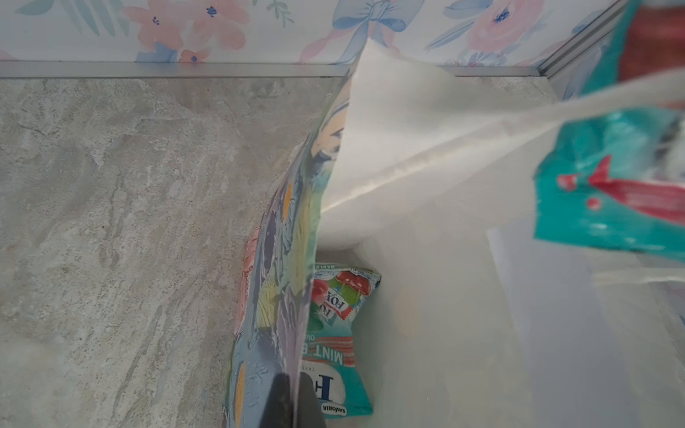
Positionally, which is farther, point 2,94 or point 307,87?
point 307,87

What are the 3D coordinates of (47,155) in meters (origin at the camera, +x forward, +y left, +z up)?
(0.280, 0.311, 0.058)

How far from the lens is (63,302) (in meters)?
0.25

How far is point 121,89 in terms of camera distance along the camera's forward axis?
0.34m

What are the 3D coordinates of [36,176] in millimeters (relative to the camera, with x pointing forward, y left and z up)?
(270, 313, 36)

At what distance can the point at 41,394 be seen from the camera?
0.23 meters

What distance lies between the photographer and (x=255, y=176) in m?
0.37

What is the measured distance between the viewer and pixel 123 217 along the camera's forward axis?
294mm

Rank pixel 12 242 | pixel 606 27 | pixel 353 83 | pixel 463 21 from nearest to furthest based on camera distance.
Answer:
1. pixel 353 83
2. pixel 12 242
3. pixel 463 21
4. pixel 606 27

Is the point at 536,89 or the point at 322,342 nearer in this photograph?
the point at 322,342

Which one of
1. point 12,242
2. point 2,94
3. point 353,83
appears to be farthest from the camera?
point 2,94

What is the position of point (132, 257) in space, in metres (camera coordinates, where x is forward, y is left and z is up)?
(0.287, 0.216, -0.042)

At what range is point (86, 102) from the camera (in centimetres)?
31.3

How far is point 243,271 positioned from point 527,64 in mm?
761

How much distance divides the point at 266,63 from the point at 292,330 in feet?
1.46

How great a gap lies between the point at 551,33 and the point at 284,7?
564 mm

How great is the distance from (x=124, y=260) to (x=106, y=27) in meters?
0.26

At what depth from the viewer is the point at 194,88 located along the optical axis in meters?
0.38

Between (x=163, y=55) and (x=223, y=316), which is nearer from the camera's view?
(x=223, y=316)

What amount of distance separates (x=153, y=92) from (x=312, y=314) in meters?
0.31

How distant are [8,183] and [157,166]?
0.452 feet

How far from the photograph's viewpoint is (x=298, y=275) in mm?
89

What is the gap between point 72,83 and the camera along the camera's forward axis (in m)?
0.31
